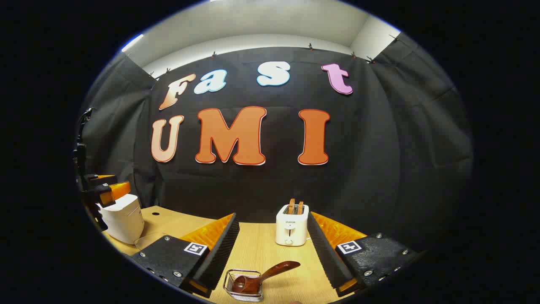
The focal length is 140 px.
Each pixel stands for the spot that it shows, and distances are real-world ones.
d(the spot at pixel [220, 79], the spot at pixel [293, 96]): 46.1 cm
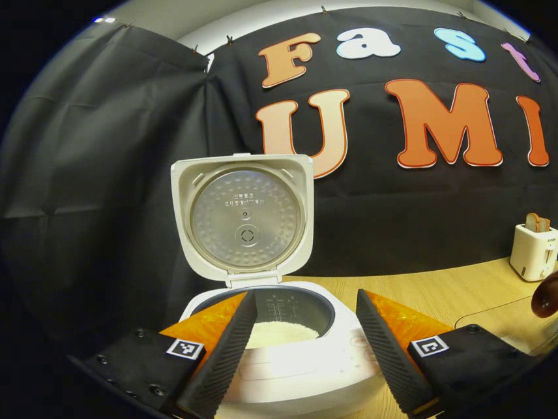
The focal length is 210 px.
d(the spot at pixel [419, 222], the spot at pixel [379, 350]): 57.9 cm
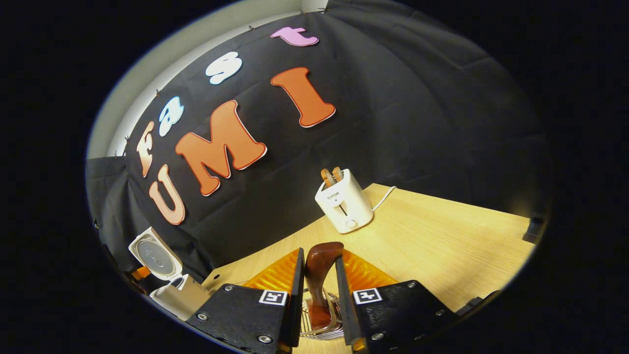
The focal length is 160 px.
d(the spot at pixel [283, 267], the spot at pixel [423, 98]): 72.7 cm
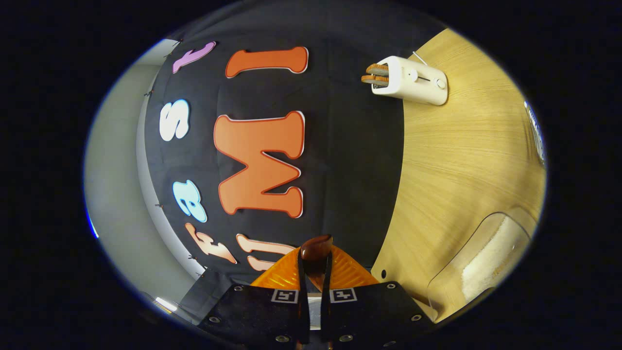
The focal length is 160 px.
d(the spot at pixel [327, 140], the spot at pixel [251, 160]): 25.0 cm
